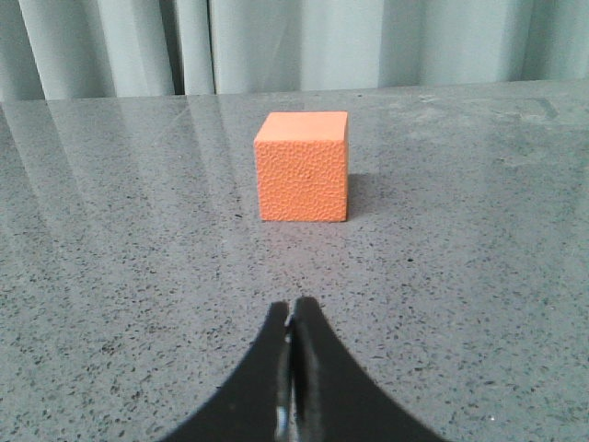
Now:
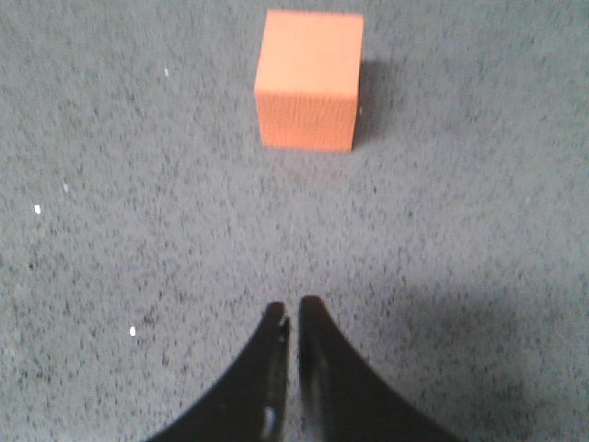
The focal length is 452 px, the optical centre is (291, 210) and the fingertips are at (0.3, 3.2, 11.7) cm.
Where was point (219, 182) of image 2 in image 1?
[214, 243]
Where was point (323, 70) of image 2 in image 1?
[314, 130]
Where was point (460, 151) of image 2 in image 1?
[453, 219]
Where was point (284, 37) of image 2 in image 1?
[282, 120]
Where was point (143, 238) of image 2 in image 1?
[124, 284]
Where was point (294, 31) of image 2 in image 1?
[291, 118]
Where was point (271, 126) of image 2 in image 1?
[268, 189]
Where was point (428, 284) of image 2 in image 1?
[439, 311]
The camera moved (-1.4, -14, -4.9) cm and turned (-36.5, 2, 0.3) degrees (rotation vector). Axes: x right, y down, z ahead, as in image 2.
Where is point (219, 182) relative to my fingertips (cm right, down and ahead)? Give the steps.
Match in image 1: (214, 243)
Lens distortion: small
Corrected for the turn = (214, 243) rotated by (36.5, -2, -0.3) degrees = (181, -76)
Disparity in y = -76 − 182 = -258 px
Pixels from centre = -76 − 210 = -286 px
Depth = (focal length × move down − pixels from centre × move ahead) / disparity = (452 × (-14) − (-286) × (-4.9)) / (-258) = (-6328 − 1401.4) / (-258) = -7729.4 / (-258) = 30.0 cm
Right of the camera = (x − centre x) × depth / focal length = (219 − 291) × 30.0 / 452 = -4.8 cm
Down from the camera = (y − centre y) × depth / focal length = (182 − 210) × 30.0 / 452 = -1.9 cm
Offset = (right, down, depth) − fingertips = (-4.8, -1.9, 30.0) − (0.3, 3.2, 11.7) = (-5.1, -5.1, 18.3) cm
Between the fingers? no
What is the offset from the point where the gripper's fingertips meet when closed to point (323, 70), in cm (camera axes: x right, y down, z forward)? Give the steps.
Match in image 1: (314, 130)
Lens distortion: small
Corrected for the turn = (314, 130) rotated by (36.5, -2, -0.3) degrees = (302, -267)
Disparity in y = -267 − 70 = -337 px
Pixels from centre = -267 − 210 = -477 px
Depth = (focal length × move down − pixels from centre × move ahead) / disparity = (452 × (-14) − (-477) × (-4.9)) / (-337) = (-6328 − 2337.3) / (-337) = -8665.3 / (-337) = 25.7 cm
Right of the camera = (x − centre x) × depth / focal length = (323 − 291) × 25.7 / 452 = 1.8 cm
Down from the camera = (y − centre y) × depth / focal length = (70 − 210) × 25.7 / 452 = -8.0 cm
Offset = (right, down, depth) − fingertips = (1.8, -8.0, 25.7) − (0.3, 3.2, 11.7) = (1.5, -11.2, 14.0) cm
Between the fingers? no
